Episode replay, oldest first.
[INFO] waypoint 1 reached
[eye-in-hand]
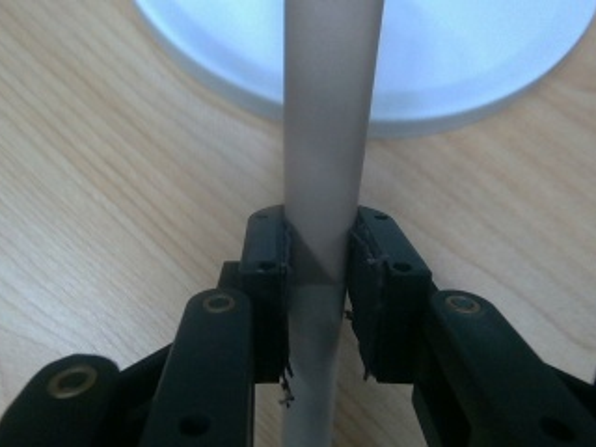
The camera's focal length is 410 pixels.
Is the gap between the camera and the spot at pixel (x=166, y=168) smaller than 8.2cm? Nope
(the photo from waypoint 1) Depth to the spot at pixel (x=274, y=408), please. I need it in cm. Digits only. 10.6
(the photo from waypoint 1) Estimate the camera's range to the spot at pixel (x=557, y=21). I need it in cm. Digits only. 16.3
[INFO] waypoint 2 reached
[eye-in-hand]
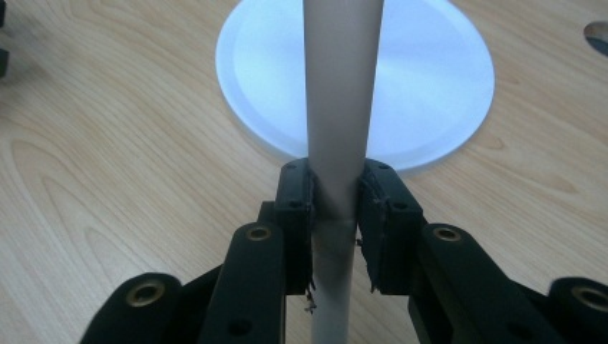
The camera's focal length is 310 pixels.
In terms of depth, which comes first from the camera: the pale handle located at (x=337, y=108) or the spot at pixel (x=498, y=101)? pale handle located at (x=337, y=108)
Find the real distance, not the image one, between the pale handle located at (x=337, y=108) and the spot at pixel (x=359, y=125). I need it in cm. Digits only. 0.8
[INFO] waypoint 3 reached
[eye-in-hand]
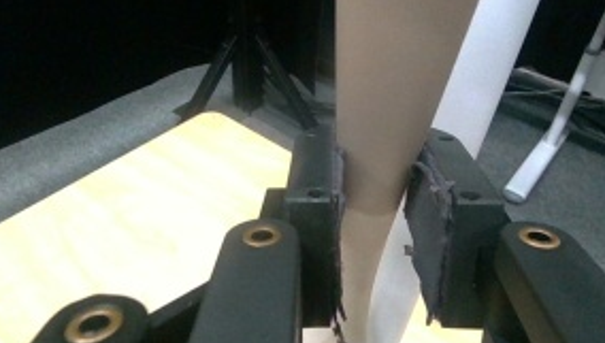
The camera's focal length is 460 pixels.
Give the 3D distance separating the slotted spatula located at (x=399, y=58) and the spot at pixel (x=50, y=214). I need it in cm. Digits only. 52.1
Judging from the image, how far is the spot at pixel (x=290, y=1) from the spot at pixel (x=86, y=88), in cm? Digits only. 69.6
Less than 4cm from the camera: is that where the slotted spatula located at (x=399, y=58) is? Nope
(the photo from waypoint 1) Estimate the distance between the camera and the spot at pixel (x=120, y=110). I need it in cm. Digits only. 14.9
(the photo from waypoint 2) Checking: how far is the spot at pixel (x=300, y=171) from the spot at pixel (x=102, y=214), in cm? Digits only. 15.5
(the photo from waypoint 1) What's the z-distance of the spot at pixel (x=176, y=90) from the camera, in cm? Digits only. 15.3
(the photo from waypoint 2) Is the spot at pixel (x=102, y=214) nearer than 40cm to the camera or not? Yep
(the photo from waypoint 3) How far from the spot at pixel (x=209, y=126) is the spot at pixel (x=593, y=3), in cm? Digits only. 167.6
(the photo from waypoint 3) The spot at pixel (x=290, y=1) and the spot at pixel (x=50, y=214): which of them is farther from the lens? spot at pixel (x=290, y=1)
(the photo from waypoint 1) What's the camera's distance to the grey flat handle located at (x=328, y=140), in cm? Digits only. 7.7
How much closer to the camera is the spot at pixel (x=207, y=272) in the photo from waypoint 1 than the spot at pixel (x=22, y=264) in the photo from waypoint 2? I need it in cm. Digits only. 3.8
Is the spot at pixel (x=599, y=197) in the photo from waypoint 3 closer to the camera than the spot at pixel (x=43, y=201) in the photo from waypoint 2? Nope
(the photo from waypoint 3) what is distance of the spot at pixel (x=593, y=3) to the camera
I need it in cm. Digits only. 163.7
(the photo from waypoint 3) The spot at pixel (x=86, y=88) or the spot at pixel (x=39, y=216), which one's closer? spot at pixel (x=39, y=216)
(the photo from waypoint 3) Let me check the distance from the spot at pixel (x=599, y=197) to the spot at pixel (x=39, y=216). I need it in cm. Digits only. 154.4
